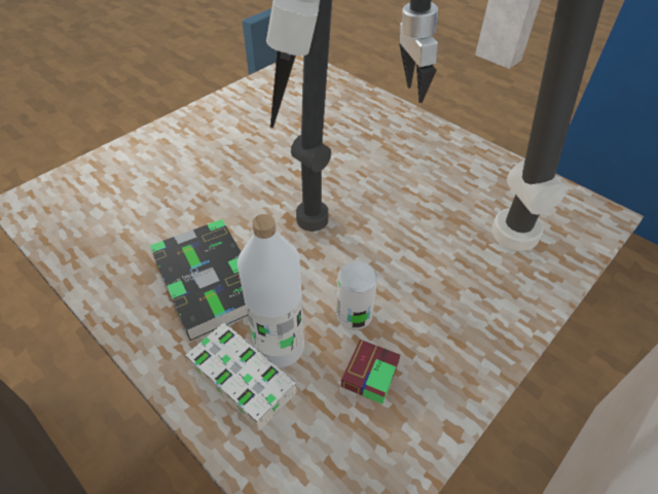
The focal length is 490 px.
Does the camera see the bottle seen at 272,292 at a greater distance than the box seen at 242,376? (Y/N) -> N
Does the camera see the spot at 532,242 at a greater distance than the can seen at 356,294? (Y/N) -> Y
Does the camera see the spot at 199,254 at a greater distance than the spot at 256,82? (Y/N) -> N
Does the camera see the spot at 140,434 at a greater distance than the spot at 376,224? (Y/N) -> Y
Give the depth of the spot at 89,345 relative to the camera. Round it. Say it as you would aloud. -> sixty-six inches
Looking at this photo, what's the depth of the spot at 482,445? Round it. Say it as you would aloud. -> fifty-eight inches
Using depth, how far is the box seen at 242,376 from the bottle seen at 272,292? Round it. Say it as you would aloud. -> seven inches
